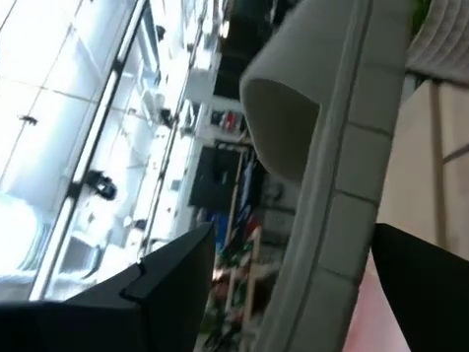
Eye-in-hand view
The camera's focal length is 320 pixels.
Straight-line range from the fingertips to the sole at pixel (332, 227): 2 cm.
